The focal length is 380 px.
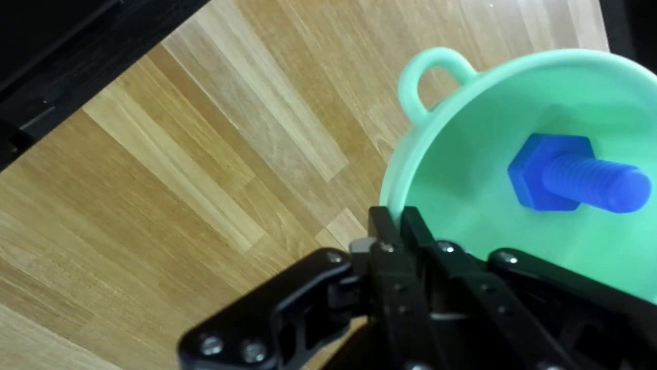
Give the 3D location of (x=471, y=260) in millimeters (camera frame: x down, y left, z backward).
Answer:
(23, -46, -121)

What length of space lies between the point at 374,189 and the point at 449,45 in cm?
14.8

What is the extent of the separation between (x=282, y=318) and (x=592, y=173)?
15.2 cm

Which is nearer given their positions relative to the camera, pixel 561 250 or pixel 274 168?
pixel 561 250

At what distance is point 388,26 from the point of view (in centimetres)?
31.2

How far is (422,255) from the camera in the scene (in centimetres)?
13.3

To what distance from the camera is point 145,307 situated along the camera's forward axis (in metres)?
0.312

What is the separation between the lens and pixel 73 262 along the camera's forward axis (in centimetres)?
27.8

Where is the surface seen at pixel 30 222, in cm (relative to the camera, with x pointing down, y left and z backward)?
(2.4, 20.3, -25.8)

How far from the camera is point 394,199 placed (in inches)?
6.13

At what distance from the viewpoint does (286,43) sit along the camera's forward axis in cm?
28.4

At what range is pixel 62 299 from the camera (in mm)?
283

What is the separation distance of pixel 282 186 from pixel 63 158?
0.156m

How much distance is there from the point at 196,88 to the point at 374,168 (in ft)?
0.557

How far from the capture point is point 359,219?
367 mm

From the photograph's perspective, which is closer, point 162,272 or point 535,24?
point 162,272

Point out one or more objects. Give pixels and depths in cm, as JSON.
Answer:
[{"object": "green bowl", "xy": [457, 205], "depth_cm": 20.5}]

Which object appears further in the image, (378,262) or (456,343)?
(378,262)
